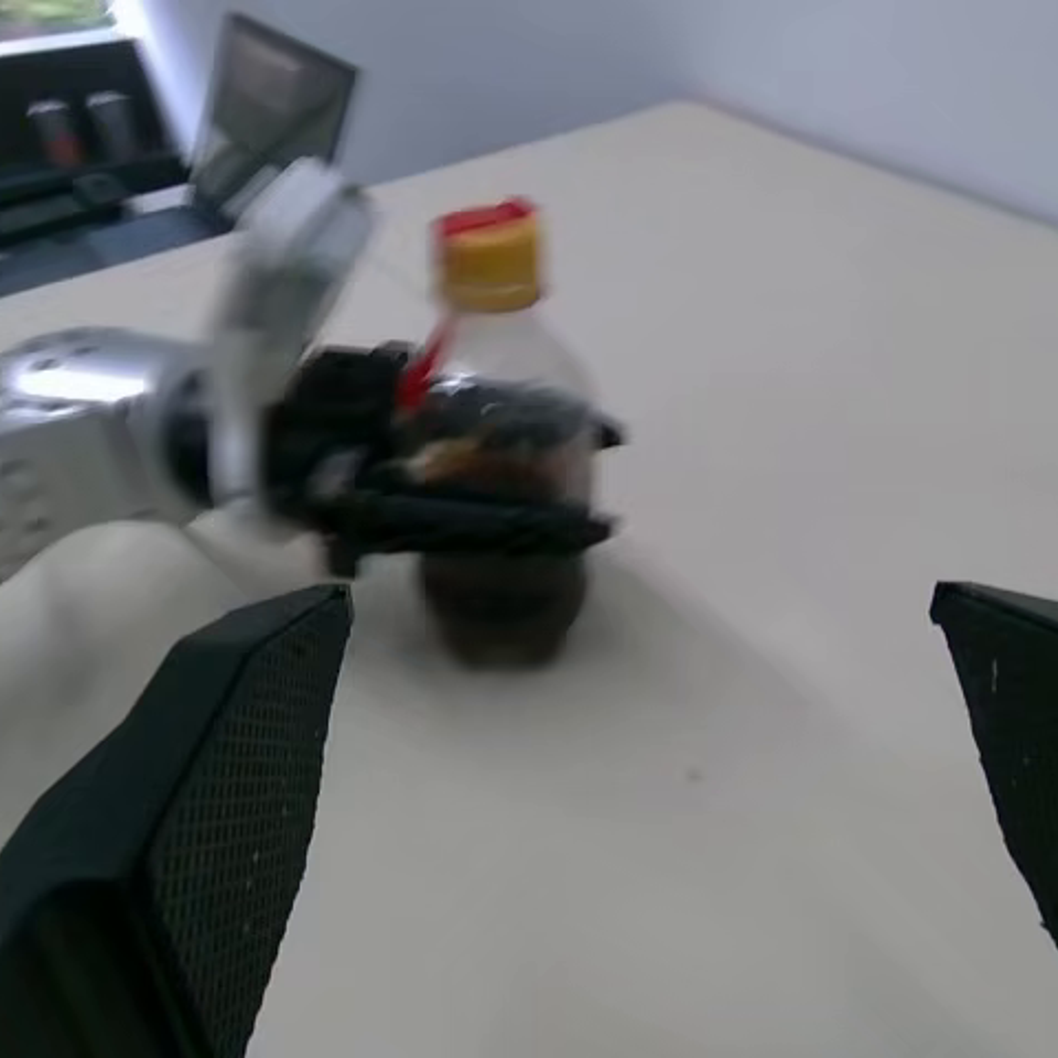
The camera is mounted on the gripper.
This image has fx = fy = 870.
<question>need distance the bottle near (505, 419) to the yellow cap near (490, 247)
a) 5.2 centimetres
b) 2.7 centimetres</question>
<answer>a</answer>
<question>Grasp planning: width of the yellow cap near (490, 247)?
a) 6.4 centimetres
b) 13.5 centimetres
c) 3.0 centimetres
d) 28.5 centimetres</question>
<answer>c</answer>
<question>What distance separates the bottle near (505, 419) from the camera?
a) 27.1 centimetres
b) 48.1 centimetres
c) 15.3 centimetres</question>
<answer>a</answer>
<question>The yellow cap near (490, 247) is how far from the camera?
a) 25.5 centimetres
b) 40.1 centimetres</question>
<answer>a</answer>
